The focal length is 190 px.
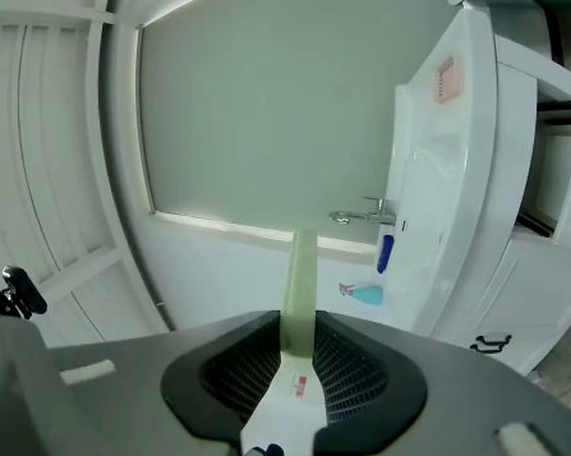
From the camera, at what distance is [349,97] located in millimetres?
738

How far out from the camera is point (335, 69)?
2.315 ft

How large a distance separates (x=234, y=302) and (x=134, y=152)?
1402 millimetres

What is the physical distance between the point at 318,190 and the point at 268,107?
1.642ft

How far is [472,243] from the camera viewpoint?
0.822ft

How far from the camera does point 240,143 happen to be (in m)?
1.02

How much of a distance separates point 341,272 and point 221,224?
843 millimetres

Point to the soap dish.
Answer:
[300, 281]

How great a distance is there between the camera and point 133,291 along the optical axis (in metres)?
1.59

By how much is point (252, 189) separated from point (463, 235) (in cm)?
101.5

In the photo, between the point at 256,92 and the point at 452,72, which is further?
the point at 256,92

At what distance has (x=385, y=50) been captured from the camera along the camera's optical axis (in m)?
0.59

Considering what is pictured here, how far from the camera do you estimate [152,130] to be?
1220 mm

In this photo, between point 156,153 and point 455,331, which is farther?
point 156,153

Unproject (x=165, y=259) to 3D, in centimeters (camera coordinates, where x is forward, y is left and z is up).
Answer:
(145.7, 98.6, -26.4)

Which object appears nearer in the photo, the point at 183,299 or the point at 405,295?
the point at 405,295

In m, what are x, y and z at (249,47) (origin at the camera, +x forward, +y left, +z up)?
(0.780, 0.207, 0.938)

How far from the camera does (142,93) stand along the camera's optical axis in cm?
113.0
